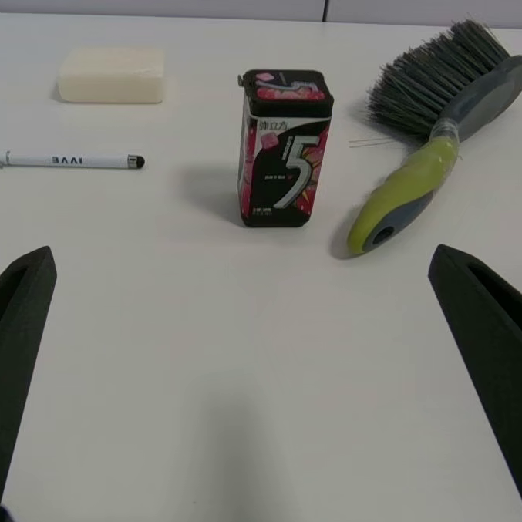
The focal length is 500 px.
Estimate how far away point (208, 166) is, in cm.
34.7
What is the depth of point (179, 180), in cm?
33.3
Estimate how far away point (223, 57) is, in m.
0.500
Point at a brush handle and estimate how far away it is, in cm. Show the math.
Position in the image: (401, 197)
Edge pixels: (389, 176), (423, 207)
Size in the image = √((423 − 389)² + (207 − 176)²) = 46 px
Physical size ≈ 2.7 cm
Depth = focal length × physical size ÷ size in the image = 500 × 2.7 ÷ 46 = 29.3 cm
